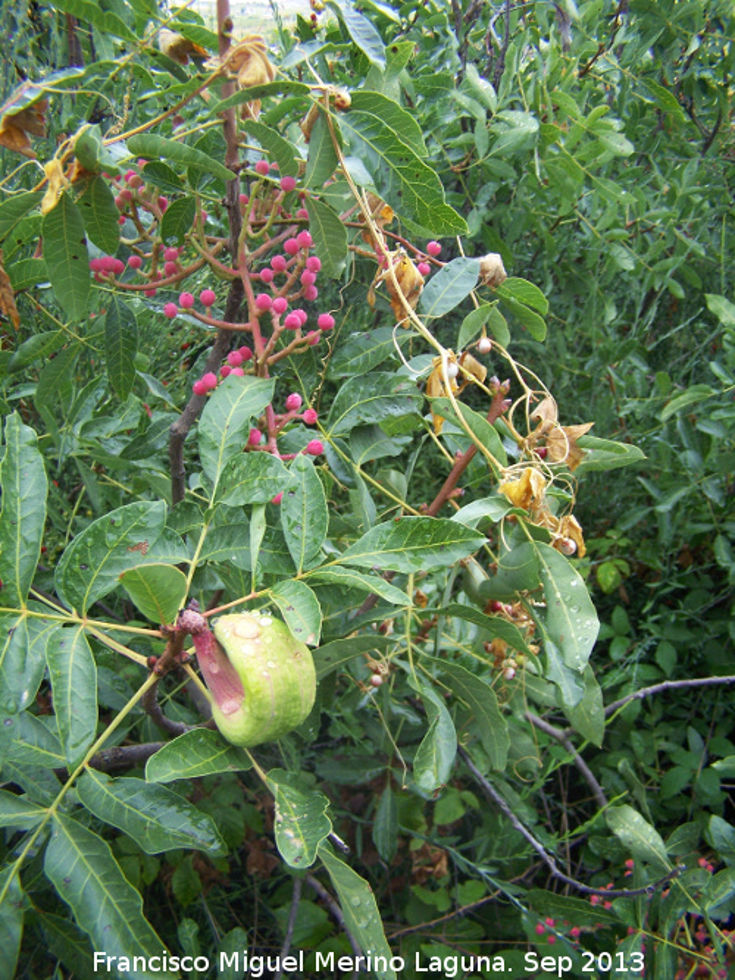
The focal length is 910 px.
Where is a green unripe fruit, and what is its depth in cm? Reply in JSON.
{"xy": [257, 679], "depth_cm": 26.5}
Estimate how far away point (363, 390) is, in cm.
37.6
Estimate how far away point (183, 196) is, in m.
0.356
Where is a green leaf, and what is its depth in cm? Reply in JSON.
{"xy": [149, 814], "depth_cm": 29.4}
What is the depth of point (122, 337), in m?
0.381
